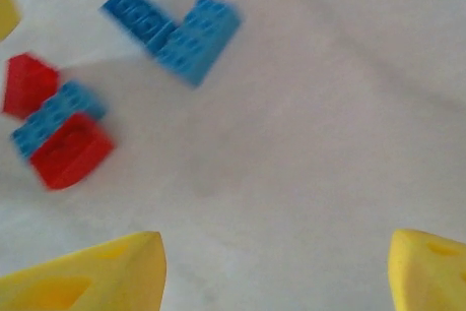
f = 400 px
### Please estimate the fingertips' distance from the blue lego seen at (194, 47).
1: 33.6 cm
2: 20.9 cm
2

